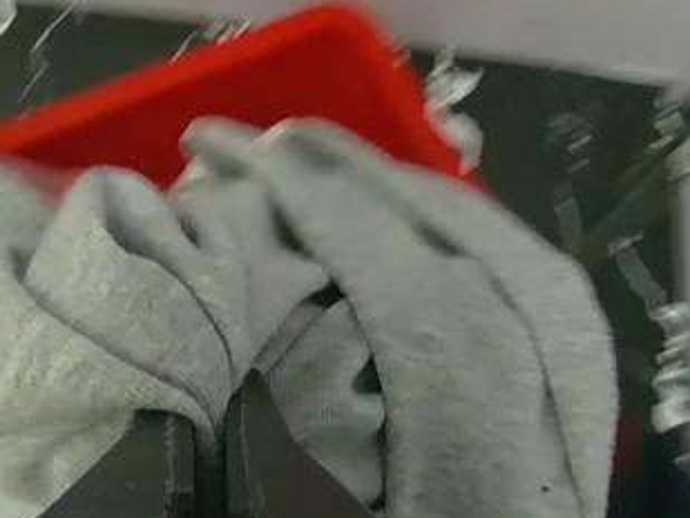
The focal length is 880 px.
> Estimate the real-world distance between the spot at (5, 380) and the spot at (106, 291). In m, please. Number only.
0.019
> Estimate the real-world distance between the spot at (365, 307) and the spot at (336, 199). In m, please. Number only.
0.026
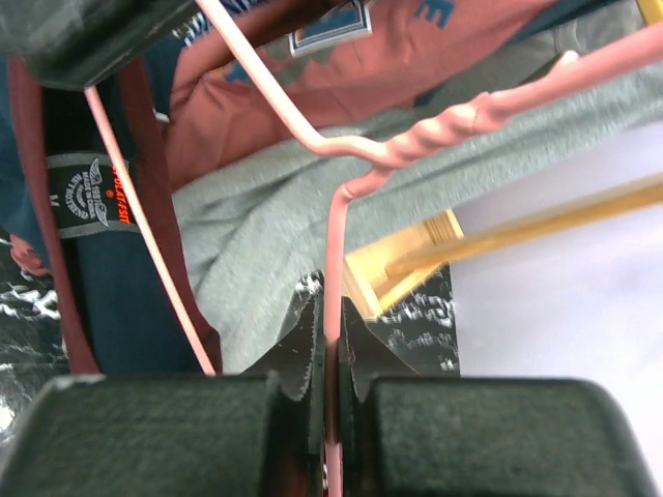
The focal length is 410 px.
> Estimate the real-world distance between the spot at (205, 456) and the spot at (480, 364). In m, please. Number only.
0.630
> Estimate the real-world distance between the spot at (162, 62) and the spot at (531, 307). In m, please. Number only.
0.518
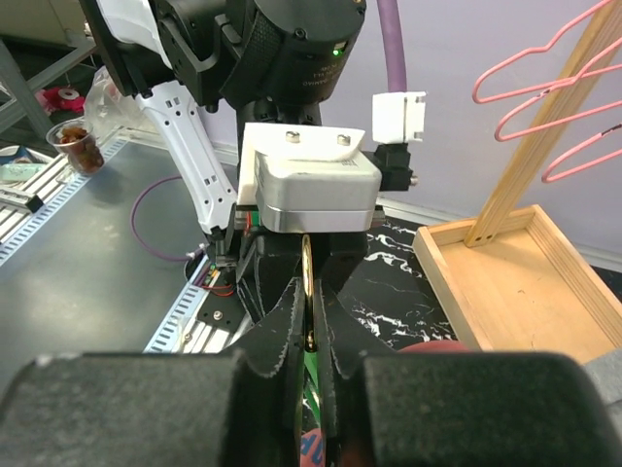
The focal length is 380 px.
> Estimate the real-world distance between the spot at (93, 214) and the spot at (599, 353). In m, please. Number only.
0.907
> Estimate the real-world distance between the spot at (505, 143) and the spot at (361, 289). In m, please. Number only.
0.349
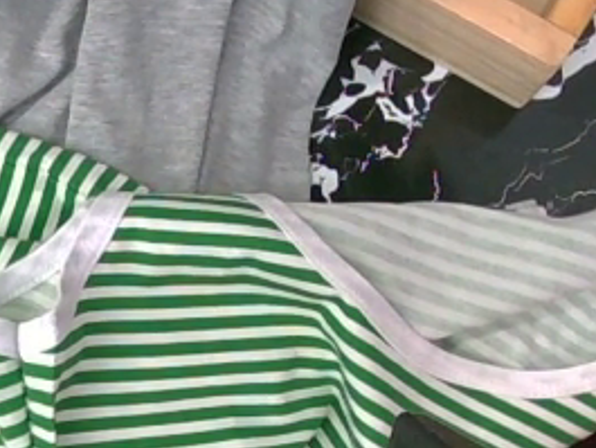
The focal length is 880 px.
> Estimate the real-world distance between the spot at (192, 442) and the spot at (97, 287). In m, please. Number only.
0.073
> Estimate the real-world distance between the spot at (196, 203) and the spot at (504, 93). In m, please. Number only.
0.165
